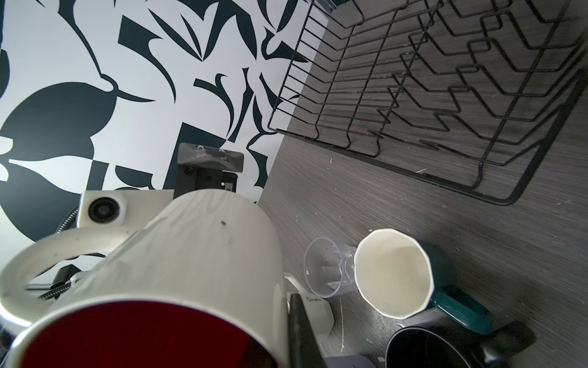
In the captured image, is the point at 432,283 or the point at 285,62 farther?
the point at 285,62

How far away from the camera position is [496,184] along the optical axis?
246 millimetres

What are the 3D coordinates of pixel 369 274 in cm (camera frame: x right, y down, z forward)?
(10.4, 9.9, 24.7)

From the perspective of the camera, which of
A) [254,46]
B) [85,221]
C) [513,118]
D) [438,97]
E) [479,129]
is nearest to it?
[85,221]

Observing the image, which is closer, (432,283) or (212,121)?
(432,283)

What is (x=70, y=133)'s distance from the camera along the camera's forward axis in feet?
1.55

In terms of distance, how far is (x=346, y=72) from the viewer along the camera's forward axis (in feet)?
1.63

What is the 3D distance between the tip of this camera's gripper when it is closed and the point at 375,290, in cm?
18.5

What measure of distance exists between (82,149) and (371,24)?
28.76 inches

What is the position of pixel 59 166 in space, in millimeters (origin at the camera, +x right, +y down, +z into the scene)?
(-526, -43, 484)

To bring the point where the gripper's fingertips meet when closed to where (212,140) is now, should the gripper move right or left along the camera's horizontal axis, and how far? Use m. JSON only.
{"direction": "left", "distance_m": 0.211}

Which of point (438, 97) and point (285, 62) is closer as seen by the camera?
point (438, 97)

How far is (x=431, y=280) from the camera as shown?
0.604 ft

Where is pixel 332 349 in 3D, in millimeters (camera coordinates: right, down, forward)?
(89, 276, 370)

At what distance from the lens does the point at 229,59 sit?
0.57 m

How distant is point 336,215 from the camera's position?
430 millimetres

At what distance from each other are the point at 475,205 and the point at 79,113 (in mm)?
758

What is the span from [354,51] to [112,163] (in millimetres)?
657

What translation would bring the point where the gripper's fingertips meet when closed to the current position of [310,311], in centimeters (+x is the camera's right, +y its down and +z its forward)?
(4.6, 14.5, 24.9)

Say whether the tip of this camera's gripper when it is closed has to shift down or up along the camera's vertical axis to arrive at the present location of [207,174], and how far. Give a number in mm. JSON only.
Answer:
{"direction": "up", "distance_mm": 61}

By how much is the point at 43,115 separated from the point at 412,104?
745mm

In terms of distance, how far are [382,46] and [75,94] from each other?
0.67 m

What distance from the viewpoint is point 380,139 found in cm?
37.9

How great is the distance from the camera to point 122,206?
0.19m

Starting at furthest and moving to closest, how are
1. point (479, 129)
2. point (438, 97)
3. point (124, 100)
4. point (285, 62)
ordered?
point (285, 62) > point (124, 100) > point (438, 97) > point (479, 129)

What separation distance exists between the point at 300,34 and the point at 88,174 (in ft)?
2.19

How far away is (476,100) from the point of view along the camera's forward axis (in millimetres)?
278
